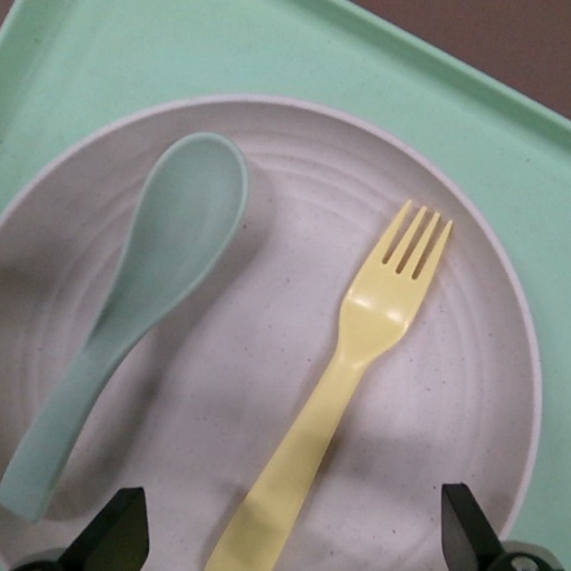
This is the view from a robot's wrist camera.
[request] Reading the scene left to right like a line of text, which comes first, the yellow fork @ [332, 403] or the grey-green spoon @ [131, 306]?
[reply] the grey-green spoon
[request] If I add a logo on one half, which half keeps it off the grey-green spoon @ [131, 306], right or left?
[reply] right
